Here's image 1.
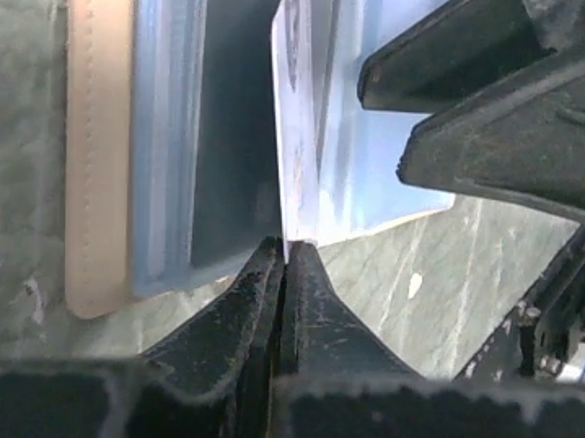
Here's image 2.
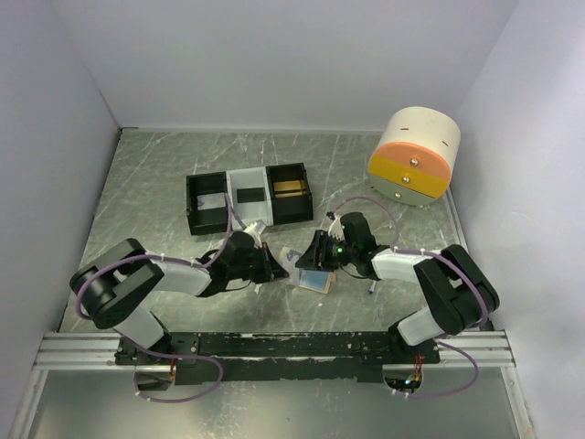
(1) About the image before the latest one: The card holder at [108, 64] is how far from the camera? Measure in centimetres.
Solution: 13.3
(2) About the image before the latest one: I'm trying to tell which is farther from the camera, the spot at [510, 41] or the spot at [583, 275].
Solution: spot at [583, 275]
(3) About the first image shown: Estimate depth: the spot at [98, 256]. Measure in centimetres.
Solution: 14.4
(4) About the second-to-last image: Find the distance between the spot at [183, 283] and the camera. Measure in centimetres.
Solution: 15.6
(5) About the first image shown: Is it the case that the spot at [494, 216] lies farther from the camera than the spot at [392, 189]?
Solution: yes
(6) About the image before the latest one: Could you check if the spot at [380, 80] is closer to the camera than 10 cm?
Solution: no
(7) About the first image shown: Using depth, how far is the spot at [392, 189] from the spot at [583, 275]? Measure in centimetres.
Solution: 24.4
